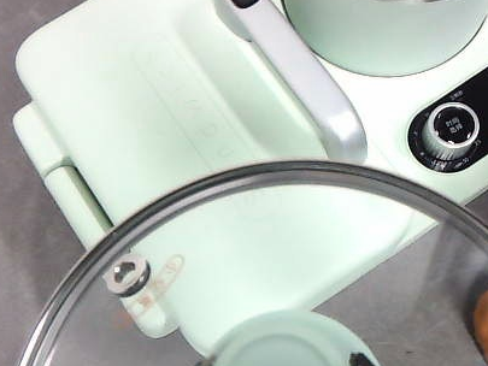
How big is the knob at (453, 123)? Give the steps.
True span ~ 3.8 cm
Edge pixels: (437, 158), (464, 103)
Span in the image = sqrt((464 - 437)**2 + (158 - 103)**2) = 61 px
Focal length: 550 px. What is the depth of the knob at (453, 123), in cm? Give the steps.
Depth = focal length * true span / span in the image = 550 * 3.8 / 61 = 34.3 cm
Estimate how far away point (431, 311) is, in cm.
40.2
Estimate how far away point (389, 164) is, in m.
0.366
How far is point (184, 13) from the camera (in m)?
0.368
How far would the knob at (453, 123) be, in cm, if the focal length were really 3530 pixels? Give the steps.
Depth = focal length * true span / span in the image = 3530 * 3.8 / 61 = 219.9 cm
